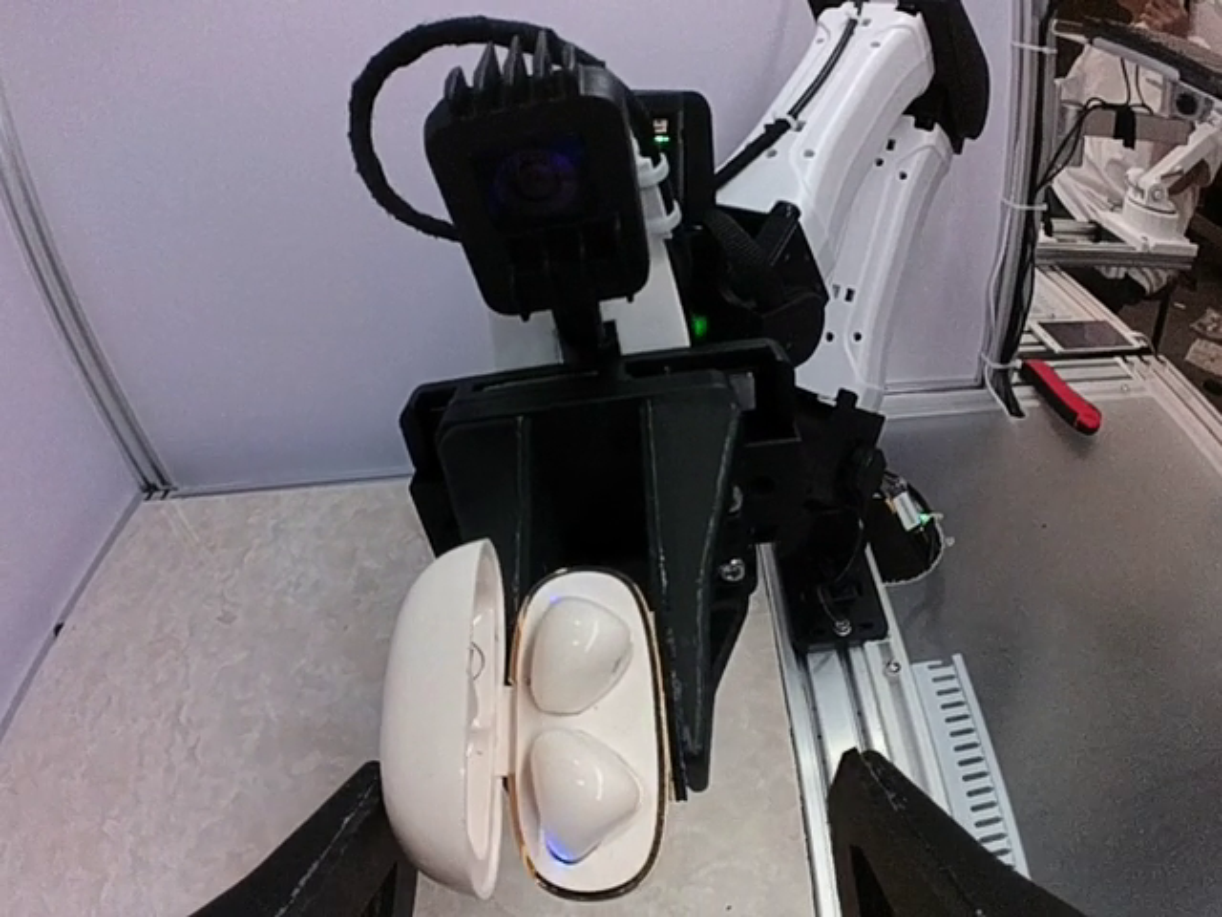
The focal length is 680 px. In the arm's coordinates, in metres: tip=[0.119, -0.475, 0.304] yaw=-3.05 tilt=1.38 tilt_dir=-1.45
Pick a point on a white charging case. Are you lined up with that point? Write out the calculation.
White charging case: pixel (464, 725)
Where the gripper would land if lowered vertically: (621, 793)
Gap right in the image ~ -0.014 m
Gap up in the image ~ -0.005 m, after correcting for the viewing angle (in raw pixels, the point is above the landing spot)
Image right, in the arm's axes = (cos(yaw), sin(yaw)) = (cos(-3.05), sin(-3.05)) = (-0.996, -0.091)
Image up, in the arm's axes = (-sin(yaw), cos(yaw)) = (0.091, -0.996)
Move = gap right * image right + gap up * image up = -0.014 * (-0.996, -0.091) + (-0.005) * (0.091, -0.996) = (0.013, 0.006) m
New position = tip + move = (0.119, -0.475) + (0.013, 0.006) = (0.132, -0.469) m
Distance to move = sqrt(0.013**2 + 0.006**2) = 0.014 m
Lined up (within 0.02 m)? 0.014 < 0.02, so yes
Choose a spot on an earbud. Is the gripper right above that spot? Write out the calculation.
Earbud: pixel (583, 644)
Where the gripper would land if lowered vertically: (621, 793)
Gap right in the image ~ -0.003 m
Gap up in the image ~ 0.013 m
Image right, in the arm's axes = (cos(yaw), sin(yaw)) = (cos(-3.05), sin(-3.05)) = (-0.996, -0.091)
Image up, in the arm's axes = (-sin(yaw), cos(yaw)) = (0.091, -0.996)
Move = gap right * image right + gap up * image up = -0.003 * (-0.996, -0.091) + 0.013 * (0.091, -0.996) = (0.004, -0.013) m
New position = tip + move = (0.119, -0.475) + (0.004, -0.013) = (0.123, -0.488) m
Distance to move = sqrt(0.004**2 + (-0.013)**2) = 0.014 m
Lined up (within 0.02 m)? 0.014 < 0.02, so yes
